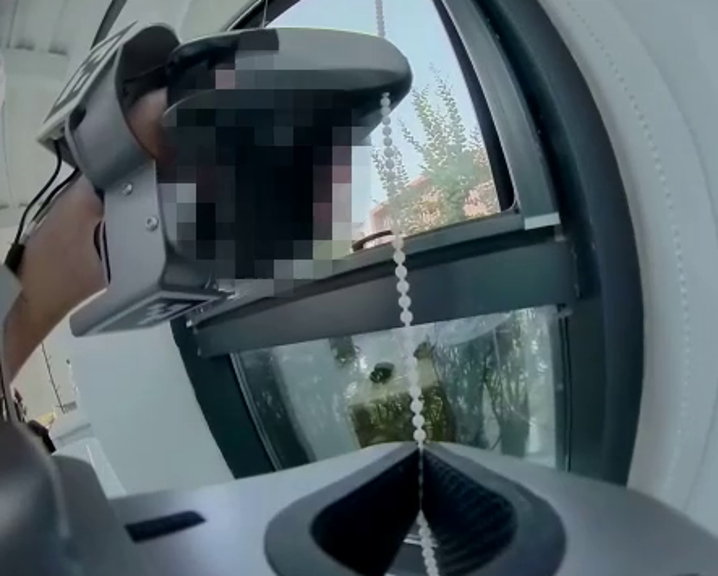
Of pixel (559, 276) and pixel (428, 172), the camera is closer to pixel (559, 276).
Pixel (572, 208) is at a depth of 6.2 inches.
Of the pair pixel (642, 242) and pixel (576, 177), the one farther out is pixel (576, 177).
Depth comparison of pixel (266, 403) and pixel (367, 224): the farther is pixel (266, 403).
